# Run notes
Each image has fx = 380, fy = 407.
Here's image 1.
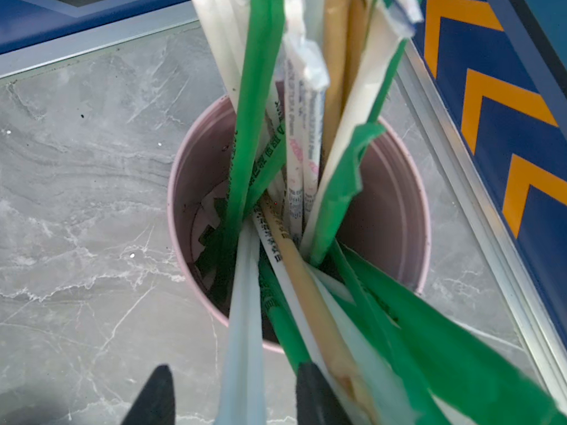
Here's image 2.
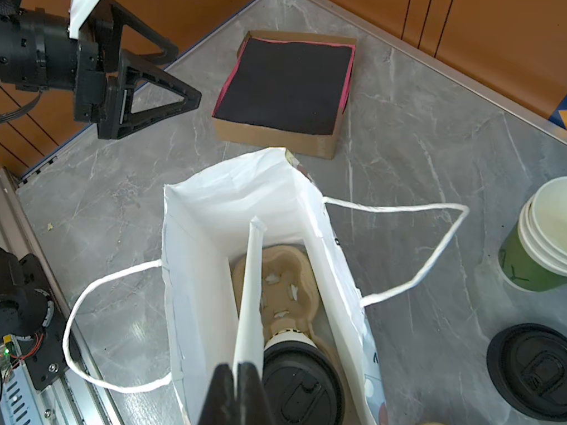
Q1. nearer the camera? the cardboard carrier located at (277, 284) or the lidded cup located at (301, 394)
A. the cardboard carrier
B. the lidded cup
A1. B.

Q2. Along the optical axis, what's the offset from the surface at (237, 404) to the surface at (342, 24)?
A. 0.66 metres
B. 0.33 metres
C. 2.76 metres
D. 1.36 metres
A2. A.

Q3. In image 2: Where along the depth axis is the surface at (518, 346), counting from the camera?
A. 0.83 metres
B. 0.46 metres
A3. B.

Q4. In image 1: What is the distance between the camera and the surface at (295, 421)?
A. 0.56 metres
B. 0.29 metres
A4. B.

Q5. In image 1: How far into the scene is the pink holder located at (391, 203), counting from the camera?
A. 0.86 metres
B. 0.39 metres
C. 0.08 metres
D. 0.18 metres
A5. D.

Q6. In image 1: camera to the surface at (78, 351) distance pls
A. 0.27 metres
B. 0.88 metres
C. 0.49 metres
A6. A.

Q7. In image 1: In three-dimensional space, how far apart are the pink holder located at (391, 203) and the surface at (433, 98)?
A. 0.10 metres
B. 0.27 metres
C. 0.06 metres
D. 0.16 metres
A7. B.

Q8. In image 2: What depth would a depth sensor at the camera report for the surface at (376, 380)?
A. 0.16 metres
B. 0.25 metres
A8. B.

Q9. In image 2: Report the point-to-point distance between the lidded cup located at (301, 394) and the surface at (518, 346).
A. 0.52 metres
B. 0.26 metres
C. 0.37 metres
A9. B.

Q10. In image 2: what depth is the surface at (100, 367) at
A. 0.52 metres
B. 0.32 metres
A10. A.

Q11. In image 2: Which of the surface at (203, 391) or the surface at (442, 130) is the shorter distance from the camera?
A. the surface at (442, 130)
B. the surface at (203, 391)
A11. B.

